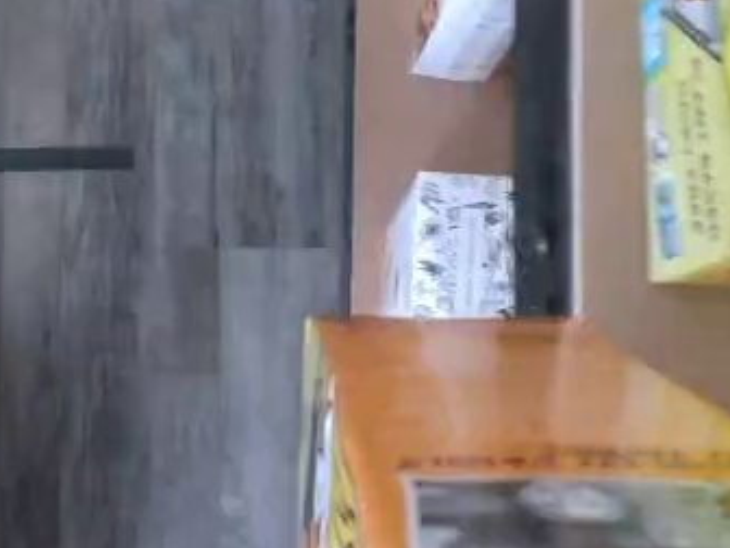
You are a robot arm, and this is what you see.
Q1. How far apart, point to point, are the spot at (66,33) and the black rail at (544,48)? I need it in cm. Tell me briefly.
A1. 76.1 cm or so.

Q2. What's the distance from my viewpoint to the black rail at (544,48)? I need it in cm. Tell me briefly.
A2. About 35.6 cm.

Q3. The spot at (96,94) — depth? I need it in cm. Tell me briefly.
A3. Its depth is about 104.1 cm.

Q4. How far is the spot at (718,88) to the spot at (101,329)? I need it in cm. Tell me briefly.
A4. About 78.9 cm, straight-line.

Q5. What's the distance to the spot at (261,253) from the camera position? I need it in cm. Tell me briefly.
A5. That's 102.9 cm.

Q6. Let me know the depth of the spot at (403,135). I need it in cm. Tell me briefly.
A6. The depth is 96.7 cm.

